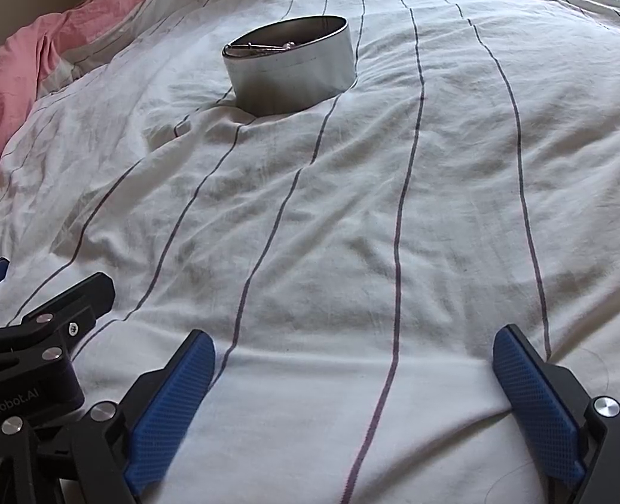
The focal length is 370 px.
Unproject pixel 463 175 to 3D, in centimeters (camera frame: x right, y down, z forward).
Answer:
(6.9, -3.4, 15.4)

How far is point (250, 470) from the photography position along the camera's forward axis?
0.082m

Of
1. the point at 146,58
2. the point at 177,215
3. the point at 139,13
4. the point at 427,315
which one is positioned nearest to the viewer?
the point at 427,315

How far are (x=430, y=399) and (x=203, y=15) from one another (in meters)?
0.727

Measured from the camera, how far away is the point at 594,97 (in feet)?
0.516

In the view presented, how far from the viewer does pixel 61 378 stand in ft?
0.294

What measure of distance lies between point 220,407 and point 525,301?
0.336ft

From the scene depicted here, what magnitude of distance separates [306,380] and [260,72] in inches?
7.94

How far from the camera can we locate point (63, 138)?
0.913 ft

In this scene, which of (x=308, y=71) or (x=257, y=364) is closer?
(x=257, y=364)

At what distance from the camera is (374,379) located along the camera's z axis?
3.97 inches

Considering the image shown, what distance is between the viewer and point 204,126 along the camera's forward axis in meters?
0.217

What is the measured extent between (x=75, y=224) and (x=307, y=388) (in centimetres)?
16.2

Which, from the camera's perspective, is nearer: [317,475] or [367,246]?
[317,475]

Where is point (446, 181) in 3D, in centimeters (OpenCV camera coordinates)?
(6.1, -3.2, 15.4)

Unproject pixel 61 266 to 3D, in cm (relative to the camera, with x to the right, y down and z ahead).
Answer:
(-12.9, 0.9, 15.9)

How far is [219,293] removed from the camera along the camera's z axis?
0.463 ft

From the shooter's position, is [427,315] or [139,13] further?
[139,13]

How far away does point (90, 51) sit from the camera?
49.4cm

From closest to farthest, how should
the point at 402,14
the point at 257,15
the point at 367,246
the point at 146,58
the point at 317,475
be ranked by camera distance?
the point at 317,475, the point at 367,246, the point at 402,14, the point at 146,58, the point at 257,15

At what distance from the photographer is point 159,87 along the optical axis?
0.904 feet

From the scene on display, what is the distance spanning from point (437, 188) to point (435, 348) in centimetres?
7.7

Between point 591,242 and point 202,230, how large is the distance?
0.544 feet
